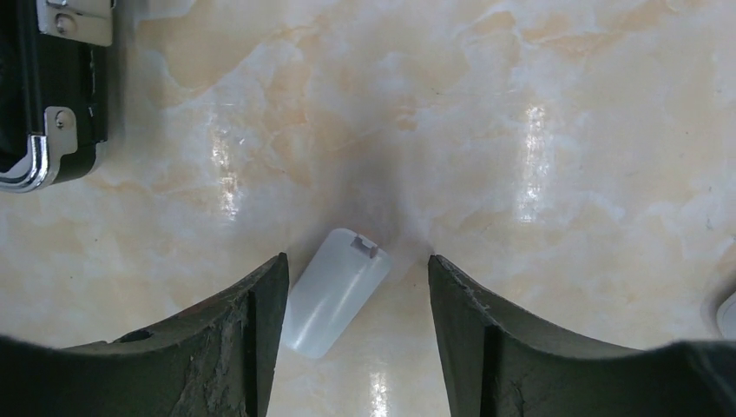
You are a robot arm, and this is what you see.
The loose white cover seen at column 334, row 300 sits 5.9 inches from the camera.
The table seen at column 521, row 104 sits 5.3 inches from the camera.
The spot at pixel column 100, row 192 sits 5.8 inches from the camera.
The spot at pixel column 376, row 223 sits 5.8 inches from the camera.
